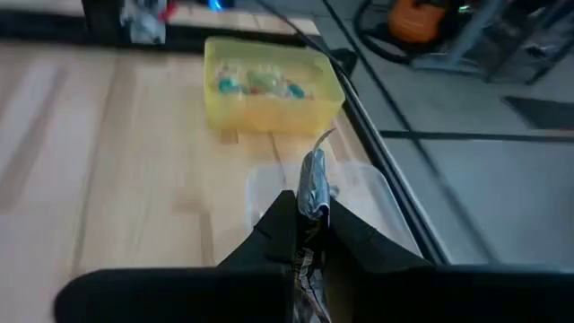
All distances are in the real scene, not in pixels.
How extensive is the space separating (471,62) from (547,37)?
738 millimetres

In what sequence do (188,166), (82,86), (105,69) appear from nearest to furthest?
(188,166)
(82,86)
(105,69)

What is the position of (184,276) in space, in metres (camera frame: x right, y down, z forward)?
(-0.012, 0.014, 0.034)

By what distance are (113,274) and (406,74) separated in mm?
2705

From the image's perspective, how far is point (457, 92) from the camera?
7.917 feet

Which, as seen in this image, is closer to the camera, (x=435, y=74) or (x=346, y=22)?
(x=435, y=74)

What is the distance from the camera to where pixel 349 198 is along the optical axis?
0.366 metres

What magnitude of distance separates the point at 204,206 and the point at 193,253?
5.3cm

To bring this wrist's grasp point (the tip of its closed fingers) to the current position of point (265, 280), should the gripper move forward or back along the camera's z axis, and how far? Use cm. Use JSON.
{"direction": "back", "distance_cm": 7.5}

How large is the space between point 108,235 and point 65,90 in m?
0.228

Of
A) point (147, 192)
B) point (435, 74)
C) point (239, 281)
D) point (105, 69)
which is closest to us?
point (239, 281)

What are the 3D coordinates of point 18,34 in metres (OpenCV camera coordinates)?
(-0.377, -0.178, 0.409)

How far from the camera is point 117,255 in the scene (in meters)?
0.263

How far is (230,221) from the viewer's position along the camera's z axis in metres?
0.311

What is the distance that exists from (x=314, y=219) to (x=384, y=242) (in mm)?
23

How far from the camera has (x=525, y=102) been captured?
100.82 inches

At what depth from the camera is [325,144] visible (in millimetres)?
420

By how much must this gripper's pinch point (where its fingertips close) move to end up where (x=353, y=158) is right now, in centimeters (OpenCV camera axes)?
(8.7, -2.1, 30.6)

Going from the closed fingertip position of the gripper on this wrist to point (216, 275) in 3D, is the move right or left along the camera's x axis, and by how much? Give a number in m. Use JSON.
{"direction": "left", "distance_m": 0.019}

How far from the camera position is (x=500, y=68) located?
103.25 inches

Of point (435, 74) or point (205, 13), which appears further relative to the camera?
point (435, 74)

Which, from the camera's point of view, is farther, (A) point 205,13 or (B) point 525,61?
(B) point 525,61

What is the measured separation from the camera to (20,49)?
0.406 meters

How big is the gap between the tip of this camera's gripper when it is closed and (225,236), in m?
0.211

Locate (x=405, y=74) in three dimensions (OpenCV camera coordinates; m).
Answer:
(1.005, -0.718, 2.420)

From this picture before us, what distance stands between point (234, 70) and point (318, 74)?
135 mm

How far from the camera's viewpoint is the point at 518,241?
149.5 centimetres
